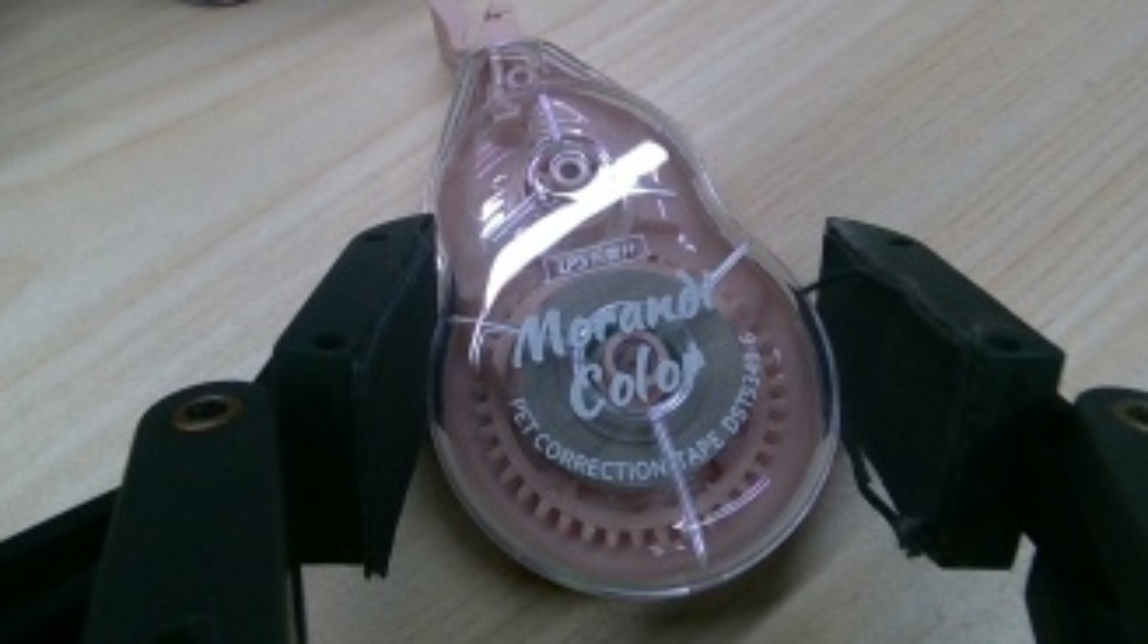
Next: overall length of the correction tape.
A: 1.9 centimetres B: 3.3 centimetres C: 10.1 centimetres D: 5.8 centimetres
D
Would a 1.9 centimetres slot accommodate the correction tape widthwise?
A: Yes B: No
B
